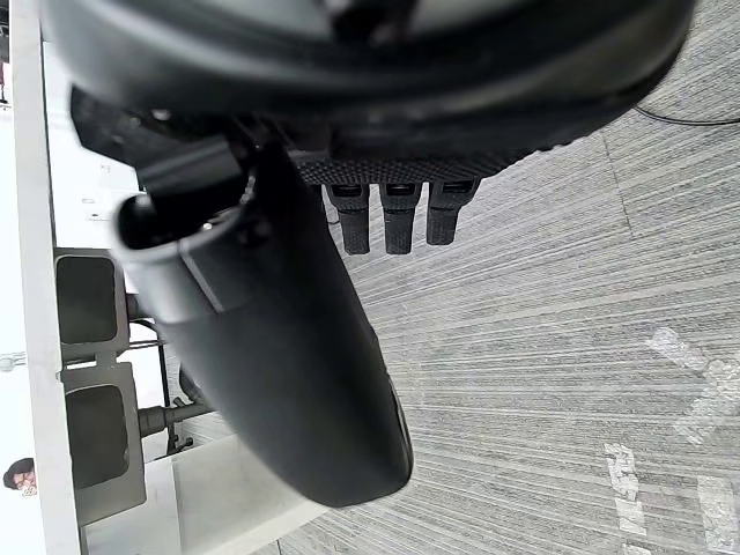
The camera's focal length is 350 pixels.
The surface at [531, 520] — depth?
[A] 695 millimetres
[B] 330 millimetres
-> A
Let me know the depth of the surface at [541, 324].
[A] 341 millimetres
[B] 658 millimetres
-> B
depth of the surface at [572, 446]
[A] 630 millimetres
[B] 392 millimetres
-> A
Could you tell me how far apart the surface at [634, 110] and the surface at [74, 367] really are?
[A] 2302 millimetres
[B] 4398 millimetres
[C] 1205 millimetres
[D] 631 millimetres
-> C
